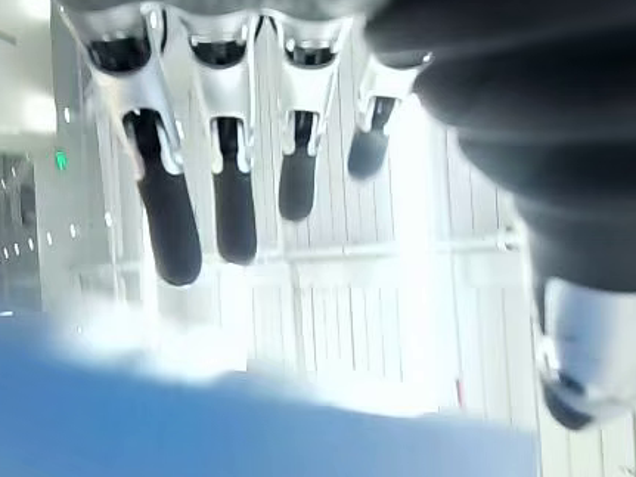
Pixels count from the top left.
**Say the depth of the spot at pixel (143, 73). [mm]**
The camera is 121 mm from the spot at pixel (143, 73).

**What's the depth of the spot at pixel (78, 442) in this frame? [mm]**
About 70 mm.

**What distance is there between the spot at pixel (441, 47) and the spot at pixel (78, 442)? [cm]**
I get 8.1 cm.

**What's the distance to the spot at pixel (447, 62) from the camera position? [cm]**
Its depth is about 6.3 cm.

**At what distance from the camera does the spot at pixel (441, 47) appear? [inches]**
That's 2.4 in.

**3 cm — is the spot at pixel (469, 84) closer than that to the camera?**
nope

